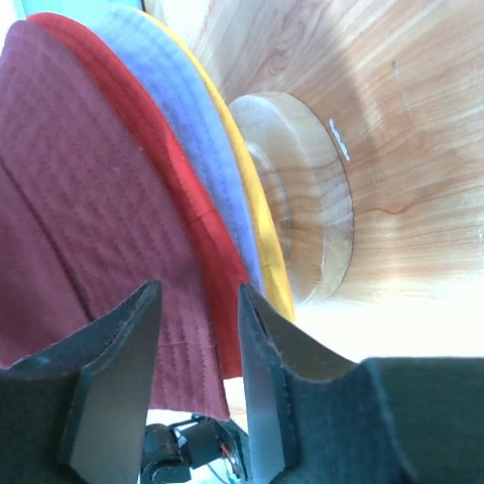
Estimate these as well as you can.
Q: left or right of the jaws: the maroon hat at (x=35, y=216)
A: Left
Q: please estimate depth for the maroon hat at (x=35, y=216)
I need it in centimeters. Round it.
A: Roughly 15 cm
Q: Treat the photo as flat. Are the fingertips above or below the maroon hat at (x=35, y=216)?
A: Below
